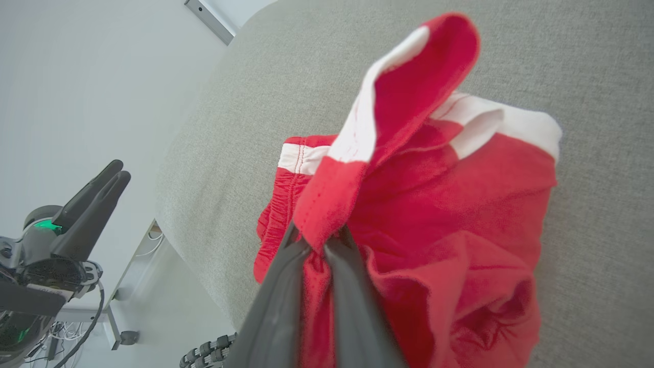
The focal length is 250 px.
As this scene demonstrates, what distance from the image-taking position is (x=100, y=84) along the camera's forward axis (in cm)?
68.9

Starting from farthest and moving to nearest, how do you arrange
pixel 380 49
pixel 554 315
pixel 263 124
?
pixel 263 124 > pixel 380 49 > pixel 554 315

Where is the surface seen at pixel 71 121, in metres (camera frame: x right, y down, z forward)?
(-0.710, -0.169, 0.667)

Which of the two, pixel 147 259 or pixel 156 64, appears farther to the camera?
pixel 147 259

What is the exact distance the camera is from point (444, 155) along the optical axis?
0.116 meters

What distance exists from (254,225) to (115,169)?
13.8 centimetres

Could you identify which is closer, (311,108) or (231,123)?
(311,108)

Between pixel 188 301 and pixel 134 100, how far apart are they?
2.100 feet

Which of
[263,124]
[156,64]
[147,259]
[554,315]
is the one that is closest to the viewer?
[554,315]

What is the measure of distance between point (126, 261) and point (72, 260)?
2.722 feet

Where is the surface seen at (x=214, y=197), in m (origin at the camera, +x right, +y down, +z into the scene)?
(-0.139, 0.018, 0.313)

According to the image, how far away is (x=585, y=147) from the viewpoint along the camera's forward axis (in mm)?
126

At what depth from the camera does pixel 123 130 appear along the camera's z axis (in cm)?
75.1

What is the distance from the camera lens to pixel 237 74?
397 mm

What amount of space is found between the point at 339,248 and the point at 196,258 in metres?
0.291

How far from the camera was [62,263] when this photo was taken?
185 millimetres

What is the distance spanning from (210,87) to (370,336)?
500 mm

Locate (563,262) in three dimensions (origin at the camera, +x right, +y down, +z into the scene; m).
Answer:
(0.116, 0.039, 0.116)

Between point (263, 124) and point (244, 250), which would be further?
point (263, 124)

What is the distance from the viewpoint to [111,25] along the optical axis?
0.668 m

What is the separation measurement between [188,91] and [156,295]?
2.322 ft

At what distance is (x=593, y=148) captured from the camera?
0.124 m

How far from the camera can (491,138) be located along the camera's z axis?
4.52 inches
